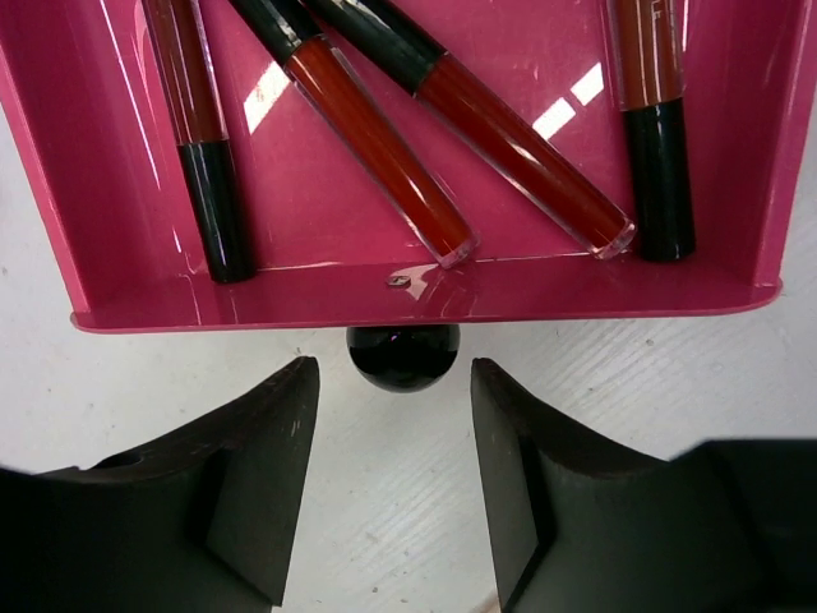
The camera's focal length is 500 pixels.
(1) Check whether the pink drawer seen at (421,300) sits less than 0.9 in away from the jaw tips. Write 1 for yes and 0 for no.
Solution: 0
